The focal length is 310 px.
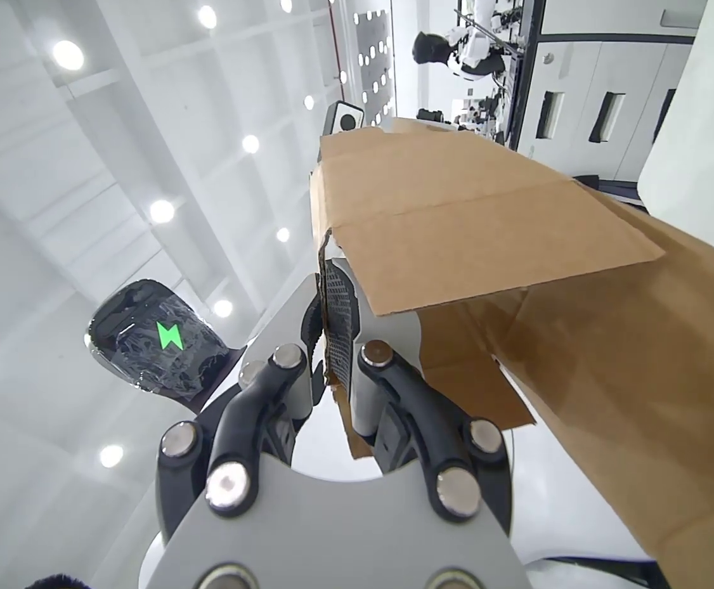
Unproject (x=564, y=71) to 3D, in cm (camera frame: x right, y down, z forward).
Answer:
(49.9, -53.3, 68.4)

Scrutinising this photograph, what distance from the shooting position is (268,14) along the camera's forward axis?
3.968 m

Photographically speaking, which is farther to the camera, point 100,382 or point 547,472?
point 100,382

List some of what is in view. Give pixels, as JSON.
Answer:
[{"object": "carton", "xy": [463, 222]}]

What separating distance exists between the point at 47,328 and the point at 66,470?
4.213ft

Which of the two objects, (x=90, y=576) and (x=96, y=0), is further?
(x=90, y=576)

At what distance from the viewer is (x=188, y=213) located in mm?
3492

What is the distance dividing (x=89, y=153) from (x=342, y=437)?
328.9 centimetres

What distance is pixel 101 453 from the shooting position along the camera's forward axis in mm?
2740

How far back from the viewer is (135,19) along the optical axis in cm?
255.2

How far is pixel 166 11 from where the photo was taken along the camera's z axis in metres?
2.797

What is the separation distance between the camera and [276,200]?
4999 millimetres

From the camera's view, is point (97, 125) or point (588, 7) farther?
point (97, 125)

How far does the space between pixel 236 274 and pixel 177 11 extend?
3078 millimetres

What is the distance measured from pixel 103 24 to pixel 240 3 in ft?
6.996

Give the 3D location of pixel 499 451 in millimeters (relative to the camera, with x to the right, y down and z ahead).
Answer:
(31, 35, 68)

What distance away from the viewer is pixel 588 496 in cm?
35.4

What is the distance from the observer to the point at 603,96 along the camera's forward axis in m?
0.696
